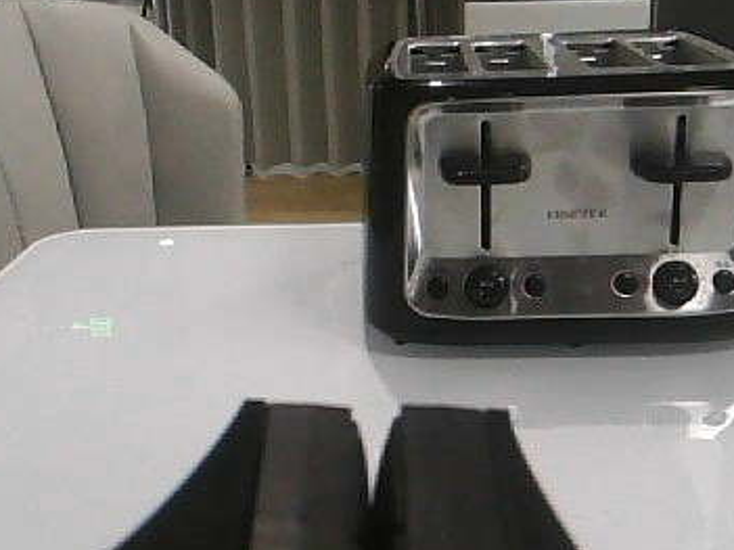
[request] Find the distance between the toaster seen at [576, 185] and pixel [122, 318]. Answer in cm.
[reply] I'd say 33.0cm.
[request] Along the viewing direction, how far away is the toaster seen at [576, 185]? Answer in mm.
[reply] Around 614mm.
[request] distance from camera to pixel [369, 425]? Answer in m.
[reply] 0.564m, roughly.
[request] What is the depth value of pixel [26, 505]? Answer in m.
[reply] Looks like 0.499m.
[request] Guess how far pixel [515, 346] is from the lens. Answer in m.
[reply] 0.653m.
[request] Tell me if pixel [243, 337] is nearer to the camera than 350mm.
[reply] no
